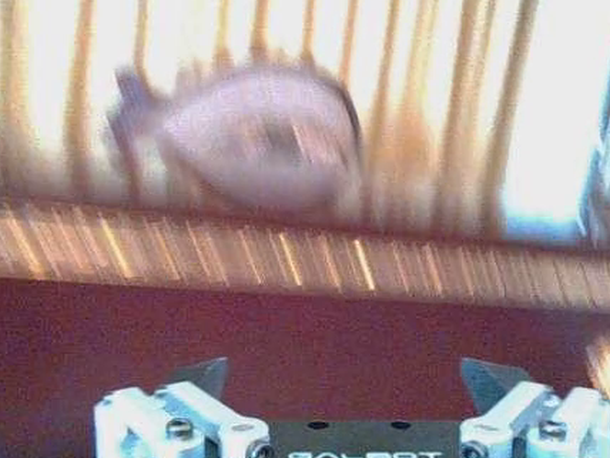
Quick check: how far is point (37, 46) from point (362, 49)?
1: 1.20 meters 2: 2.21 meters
1

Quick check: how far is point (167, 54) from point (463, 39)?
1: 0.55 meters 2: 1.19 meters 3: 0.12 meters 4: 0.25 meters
2

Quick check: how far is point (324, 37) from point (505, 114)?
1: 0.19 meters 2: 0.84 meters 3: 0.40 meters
2

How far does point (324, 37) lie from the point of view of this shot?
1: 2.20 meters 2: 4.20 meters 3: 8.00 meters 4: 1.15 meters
1

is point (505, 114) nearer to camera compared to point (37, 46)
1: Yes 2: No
2

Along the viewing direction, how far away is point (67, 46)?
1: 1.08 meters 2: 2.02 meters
2

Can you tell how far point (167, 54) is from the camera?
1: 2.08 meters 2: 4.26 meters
1

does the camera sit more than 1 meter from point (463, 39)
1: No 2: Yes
2

